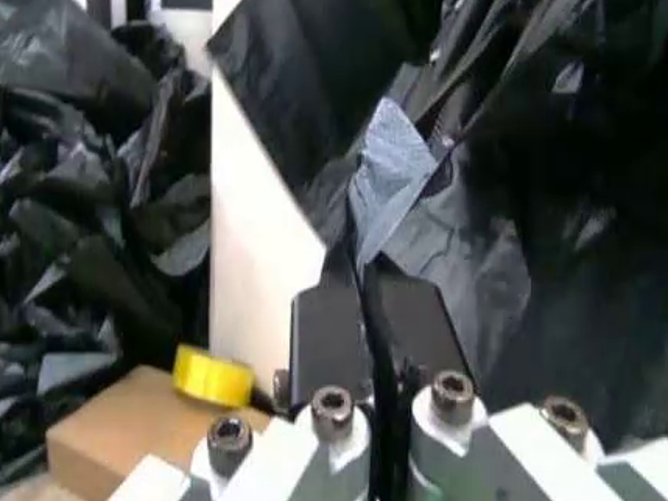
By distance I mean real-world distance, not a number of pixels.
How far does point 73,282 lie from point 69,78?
26.6 centimetres

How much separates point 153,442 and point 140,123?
462 millimetres

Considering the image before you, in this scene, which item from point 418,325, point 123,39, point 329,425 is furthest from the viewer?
point 123,39

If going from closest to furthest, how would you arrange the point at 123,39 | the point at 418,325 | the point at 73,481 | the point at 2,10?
the point at 418,325 < the point at 73,481 < the point at 2,10 < the point at 123,39

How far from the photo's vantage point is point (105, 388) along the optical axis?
731mm

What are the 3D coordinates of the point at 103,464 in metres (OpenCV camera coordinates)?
(-0.291, 0.202, 0.614)

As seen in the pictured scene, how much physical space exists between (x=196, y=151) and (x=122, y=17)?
378 millimetres

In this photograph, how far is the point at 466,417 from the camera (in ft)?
0.29

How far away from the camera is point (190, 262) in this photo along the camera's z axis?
804mm

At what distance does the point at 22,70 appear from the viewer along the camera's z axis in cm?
74.7

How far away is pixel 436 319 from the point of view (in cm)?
11.2

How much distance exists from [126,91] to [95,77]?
58mm

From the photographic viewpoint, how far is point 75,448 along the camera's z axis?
0.63m

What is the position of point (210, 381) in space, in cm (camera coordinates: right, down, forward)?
(-17.7, 14.1, 71.2)

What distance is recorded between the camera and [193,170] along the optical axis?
2.823 ft

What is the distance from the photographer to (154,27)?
104.6 cm

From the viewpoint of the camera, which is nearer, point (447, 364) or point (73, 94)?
point (447, 364)

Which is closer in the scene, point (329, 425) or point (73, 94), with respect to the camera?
point (329, 425)

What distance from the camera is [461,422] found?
87 mm

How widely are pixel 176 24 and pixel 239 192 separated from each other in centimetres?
46.8

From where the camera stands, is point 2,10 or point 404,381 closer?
point 404,381

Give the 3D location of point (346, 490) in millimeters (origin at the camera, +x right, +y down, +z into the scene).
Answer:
(2, 30, 84)

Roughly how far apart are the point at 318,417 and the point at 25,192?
0.71 metres
